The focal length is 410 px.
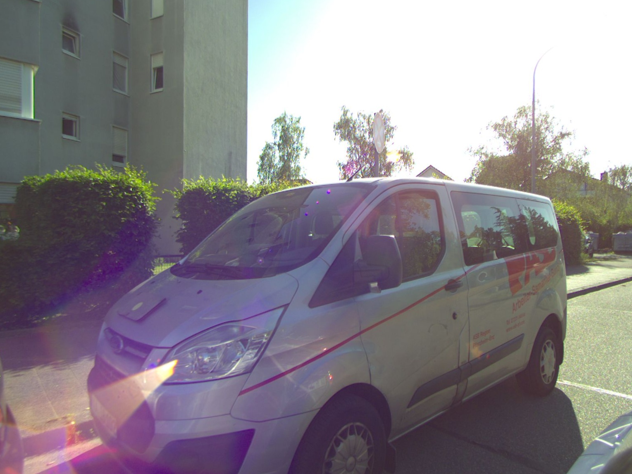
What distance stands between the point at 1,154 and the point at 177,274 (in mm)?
8712

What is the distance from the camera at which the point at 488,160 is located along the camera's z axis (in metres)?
39.2

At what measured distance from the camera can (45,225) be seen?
6420mm

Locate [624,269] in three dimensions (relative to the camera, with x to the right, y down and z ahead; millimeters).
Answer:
(12110, 1239, 17434)

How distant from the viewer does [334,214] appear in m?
2.59

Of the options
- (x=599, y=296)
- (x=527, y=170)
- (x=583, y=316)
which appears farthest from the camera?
(x=527, y=170)

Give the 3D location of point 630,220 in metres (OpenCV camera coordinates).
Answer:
(27.57, -1.38, 38.99)

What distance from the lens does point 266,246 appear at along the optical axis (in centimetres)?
284

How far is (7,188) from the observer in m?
8.85

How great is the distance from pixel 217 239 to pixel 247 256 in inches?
35.5

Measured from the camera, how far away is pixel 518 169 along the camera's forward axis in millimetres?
38602

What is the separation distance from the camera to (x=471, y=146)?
43141 millimetres

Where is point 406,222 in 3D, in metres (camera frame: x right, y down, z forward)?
(0.58, -0.09, 2.74)

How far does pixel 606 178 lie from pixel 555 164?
4.24m

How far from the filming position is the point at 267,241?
310 cm

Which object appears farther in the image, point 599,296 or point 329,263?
point 599,296

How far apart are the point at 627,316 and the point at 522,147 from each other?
33.3 metres

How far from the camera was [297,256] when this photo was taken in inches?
96.2

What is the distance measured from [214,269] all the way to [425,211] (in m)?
1.60

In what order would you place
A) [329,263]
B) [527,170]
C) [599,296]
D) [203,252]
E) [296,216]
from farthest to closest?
1. [527,170]
2. [599,296]
3. [296,216]
4. [329,263]
5. [203,252]

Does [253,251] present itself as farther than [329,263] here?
No

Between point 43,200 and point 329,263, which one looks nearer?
point 329,263

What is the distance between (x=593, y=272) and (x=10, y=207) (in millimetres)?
18766
